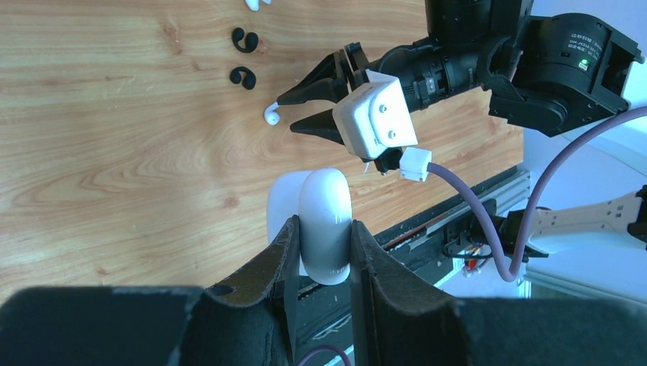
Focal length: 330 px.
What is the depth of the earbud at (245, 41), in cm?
31.8
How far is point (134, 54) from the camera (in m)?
0.287
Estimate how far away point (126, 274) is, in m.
0.303
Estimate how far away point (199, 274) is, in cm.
34.7
